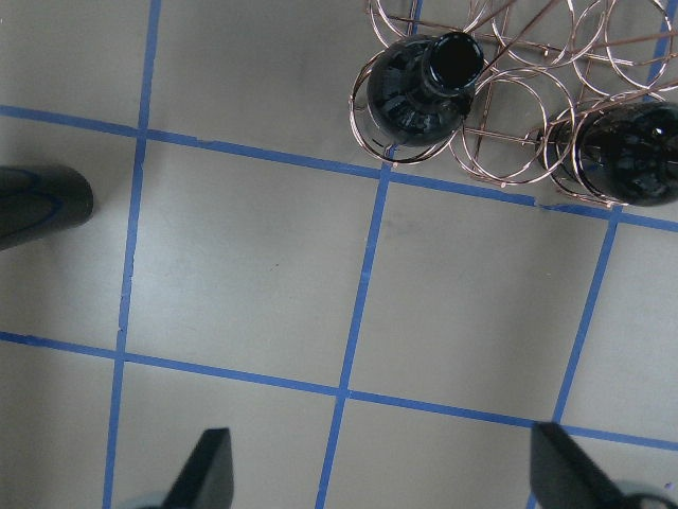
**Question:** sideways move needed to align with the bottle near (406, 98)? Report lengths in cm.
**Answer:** right by 2.7 cm

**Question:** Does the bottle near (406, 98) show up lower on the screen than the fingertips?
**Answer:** no

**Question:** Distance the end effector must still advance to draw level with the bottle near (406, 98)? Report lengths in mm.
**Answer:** 155 mm

